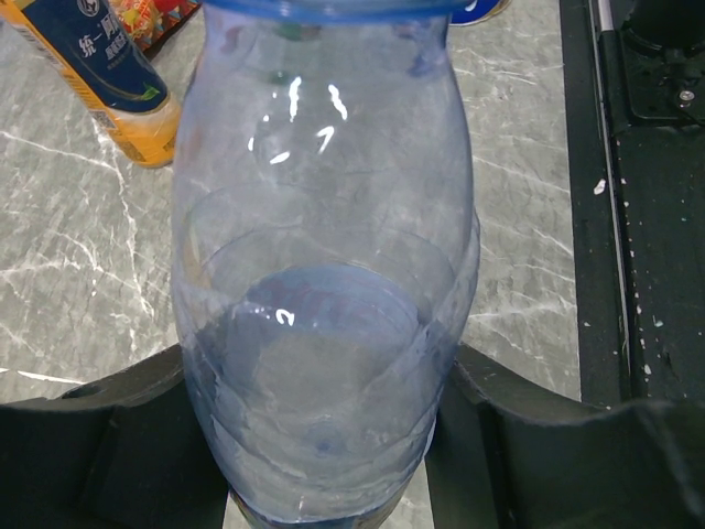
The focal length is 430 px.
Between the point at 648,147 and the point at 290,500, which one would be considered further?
the point at 648,147

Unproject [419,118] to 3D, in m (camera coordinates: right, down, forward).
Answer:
(0.059, -0.128, 0.370)

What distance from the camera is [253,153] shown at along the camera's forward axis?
1.196ft

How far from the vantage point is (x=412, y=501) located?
24.6 cm

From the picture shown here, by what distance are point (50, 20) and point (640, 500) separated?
367mm

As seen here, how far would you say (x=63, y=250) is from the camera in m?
0.370

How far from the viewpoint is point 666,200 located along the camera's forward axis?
0.307 m

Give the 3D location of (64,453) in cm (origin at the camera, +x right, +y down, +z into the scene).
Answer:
(-3.4, 2.2, 5.1)

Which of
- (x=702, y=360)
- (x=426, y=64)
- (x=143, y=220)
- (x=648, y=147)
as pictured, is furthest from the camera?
(x=426, y=64)

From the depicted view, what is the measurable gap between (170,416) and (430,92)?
37.3cm

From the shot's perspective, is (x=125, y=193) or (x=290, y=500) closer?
(x=290, y=500)

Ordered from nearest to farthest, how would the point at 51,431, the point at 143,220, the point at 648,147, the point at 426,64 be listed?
the point at 51,431 → the point at 648,147 → the point at 143,220 → the point at 426,64

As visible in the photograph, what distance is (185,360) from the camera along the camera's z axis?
0.093 m

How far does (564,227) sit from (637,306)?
0.071 meters

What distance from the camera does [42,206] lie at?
398mm

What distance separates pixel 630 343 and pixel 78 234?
1.436 feet

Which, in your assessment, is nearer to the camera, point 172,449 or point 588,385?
point 172,449

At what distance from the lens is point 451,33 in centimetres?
42.4

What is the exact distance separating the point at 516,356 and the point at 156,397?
0.246 metres

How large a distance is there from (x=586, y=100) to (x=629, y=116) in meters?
0.040

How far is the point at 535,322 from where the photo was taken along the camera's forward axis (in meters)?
0.283

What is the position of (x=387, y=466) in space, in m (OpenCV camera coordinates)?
(0.008, 0.046, 0.098)

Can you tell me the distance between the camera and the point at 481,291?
298 mm
